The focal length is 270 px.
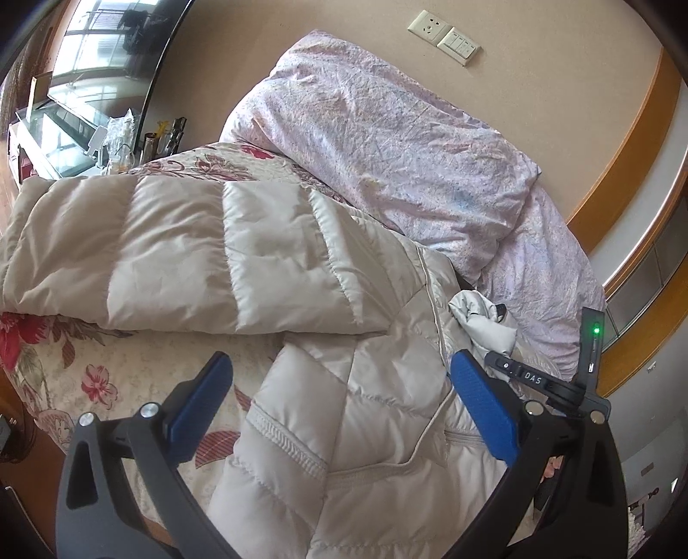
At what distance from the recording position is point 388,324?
0.826ft

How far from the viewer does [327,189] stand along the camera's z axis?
1.545 feet

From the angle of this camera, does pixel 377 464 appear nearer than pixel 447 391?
Yes

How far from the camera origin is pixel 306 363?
170 mm

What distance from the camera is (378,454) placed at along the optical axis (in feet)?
0.46

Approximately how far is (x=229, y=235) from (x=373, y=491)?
0.713 feet

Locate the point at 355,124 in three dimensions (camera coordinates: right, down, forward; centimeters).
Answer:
(2.5, -30.4, 45.1)

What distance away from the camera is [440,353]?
0.27m

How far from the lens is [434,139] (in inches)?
17.82

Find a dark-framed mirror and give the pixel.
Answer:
(102, 56)

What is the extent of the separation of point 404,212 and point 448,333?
0.857ft

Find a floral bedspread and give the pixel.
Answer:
[64,374]

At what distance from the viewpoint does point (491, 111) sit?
1.587 feet

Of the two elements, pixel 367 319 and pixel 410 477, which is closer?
pixel 410 477

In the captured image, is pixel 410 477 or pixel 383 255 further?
pixel 383 255

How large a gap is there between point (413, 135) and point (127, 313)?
20.95 inches

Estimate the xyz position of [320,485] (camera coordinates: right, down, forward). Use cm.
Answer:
(-1.2, 11.0, 11.0)

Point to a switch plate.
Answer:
(459, 44)

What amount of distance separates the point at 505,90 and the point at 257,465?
2.641 feet

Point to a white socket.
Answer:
[427, 29]

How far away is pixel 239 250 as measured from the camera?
0.661 ft

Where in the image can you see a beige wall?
[353, 38]
